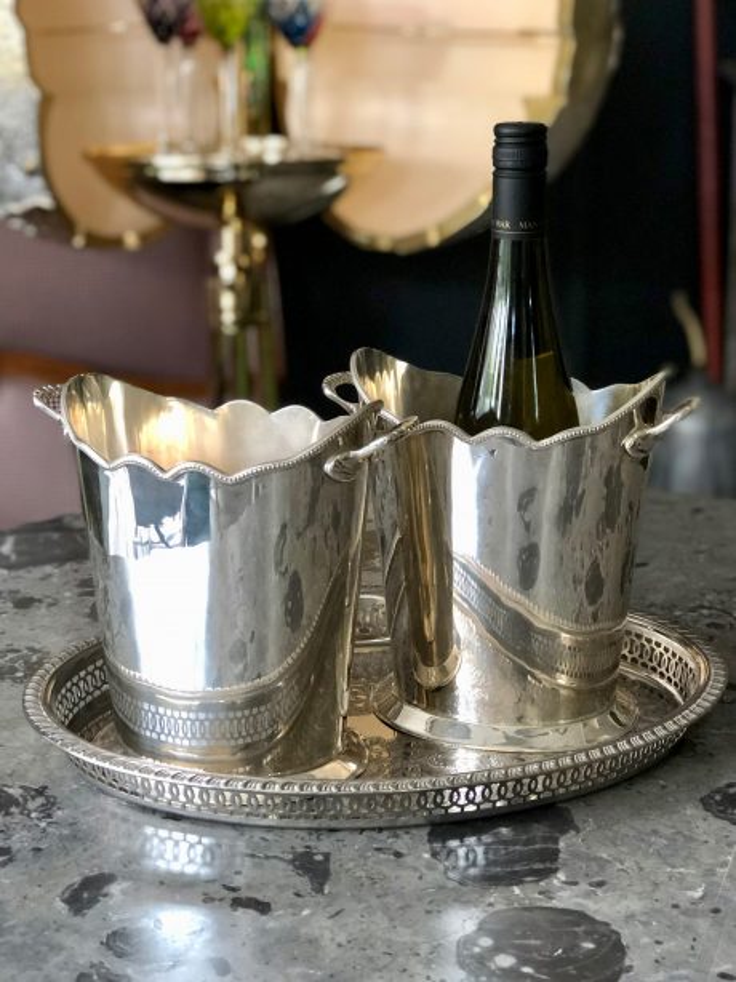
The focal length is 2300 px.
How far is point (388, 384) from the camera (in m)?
1.317
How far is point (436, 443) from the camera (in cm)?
121.0
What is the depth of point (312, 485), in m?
1.149
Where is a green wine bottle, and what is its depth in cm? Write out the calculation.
Pixel: (517, 303)
Edge pixels: (517, 427), (520, 123)
Apparent size = sqrt((520 - 517)^2 + (427 - 123)^2) = 304 px
Actual size: about 17.7 cm
Depth = focal length * actual size / apparent size = 2300 * 17.7 / 304 = 133.9 cm
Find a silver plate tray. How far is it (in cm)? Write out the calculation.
Pixel: (394, 755)
Edge pixels: (44, 736), (711, 707)
Apparent size = sqrt((711 - 44)^2 + (736 - 707)^2) = 668 px
Actual size: about 34.4 cm
Depth = focal length * actual size / apparent size = 2300 * 34.4 / 668 = 118.4 cm
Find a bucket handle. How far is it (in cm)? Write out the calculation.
Pixel: (365, 453)
Edge pixels: (328, 475), (418, 418)
Apparent size = sqrt((418 - 328)^2 + (475 - 418)^2) = 107 px
Actual size: about 5.3 cm
Depth = focal length * actual size / apparent size = 2300 * 5.3 / 107 = 113.9 cm
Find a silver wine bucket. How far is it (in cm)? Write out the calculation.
Pixel: (506, 560)
Edge pixels: (458, 378), (519, 749)
Apparent size = sqrt((519 - 458)^2 + (749 - 378)^2) = 376 px
Actual size: about 20.1 cm
Depth = focal length * actual size / apparent size = 2300 * 20.1 / 376 = 123.0 cm
